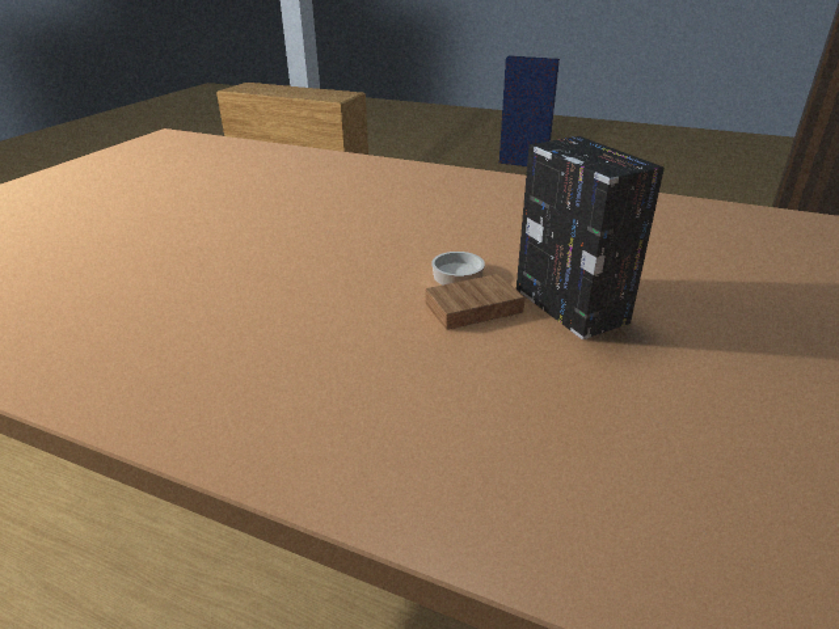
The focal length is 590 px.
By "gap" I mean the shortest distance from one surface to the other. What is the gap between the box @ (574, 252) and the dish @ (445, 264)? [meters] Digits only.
0.038
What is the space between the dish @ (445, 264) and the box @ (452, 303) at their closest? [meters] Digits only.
0.012
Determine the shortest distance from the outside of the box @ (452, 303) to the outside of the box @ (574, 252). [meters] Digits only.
0.015
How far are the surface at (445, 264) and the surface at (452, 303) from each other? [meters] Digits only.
0.106
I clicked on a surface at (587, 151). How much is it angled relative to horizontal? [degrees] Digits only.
0
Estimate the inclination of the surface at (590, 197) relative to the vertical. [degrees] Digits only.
0
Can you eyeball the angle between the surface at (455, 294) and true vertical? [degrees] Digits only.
90
